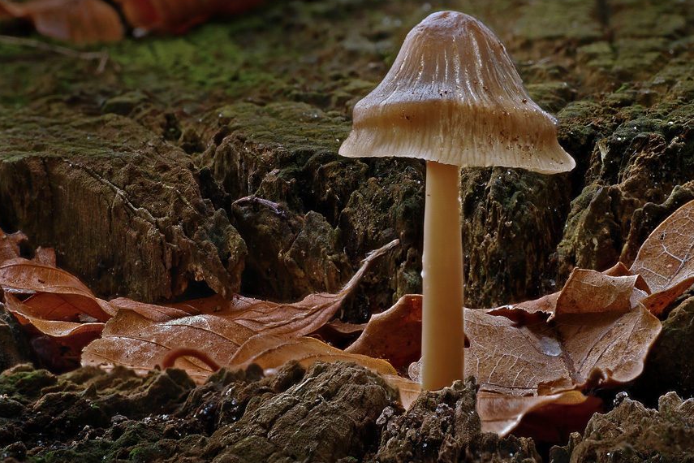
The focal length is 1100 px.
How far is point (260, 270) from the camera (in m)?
0.21
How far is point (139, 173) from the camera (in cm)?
22.3
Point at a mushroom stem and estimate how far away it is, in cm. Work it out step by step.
Location: (441, 279)
Endpoints: (440, 388), (441, 164)
Apparent size = √((441 - 440)² + (388 - 164)²) = 224 px
Actual size ≈ 3.7 cm
Distance from the camera = focal length × actual size / apparent size = 1100 × 3.7 / 224 = 18.2 cm
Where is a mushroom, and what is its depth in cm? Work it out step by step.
Location: (450, 134)
Endpoints: (441, 387), (457, 14)
Apparent size = √((457 - 441)² + (387 - 14)²) = 373 px
Actual size ≈ 6.1 cm
Distance from the camera = focal length × actual size / apparent size = 1100 × 6.1 / 373 = 18.0 cm
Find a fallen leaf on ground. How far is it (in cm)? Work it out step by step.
Location: (227, 332)
Endpoints: (86, 347), (388, 364)
Apparent size = √((388 - 86)² + (364 - 347)²) = 302 px
Actual size ≈ 5.4 cm
Distance from the camera = focal length × actual size / apparent size = 1100 × 5.4 / 302 = 19.7 cm
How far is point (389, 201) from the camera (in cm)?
21.0
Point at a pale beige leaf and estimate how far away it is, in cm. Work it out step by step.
Location: (287, 313)
Endpoints: (175, 308), (398, 243)
Apparent size = √((398 - 175)² + (308 - 243)²) = 232 px
Actual size ≈ 4.3 cm
Distance from the camera = focal length × actual size / apparent size = 1100 × 4.3 / 232 = 20.4 cm
